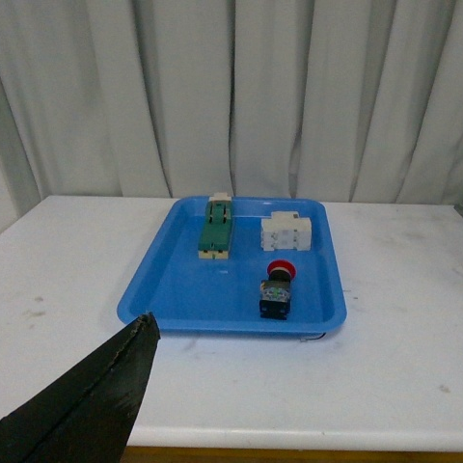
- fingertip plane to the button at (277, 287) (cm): 29.5
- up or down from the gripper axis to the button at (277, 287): down
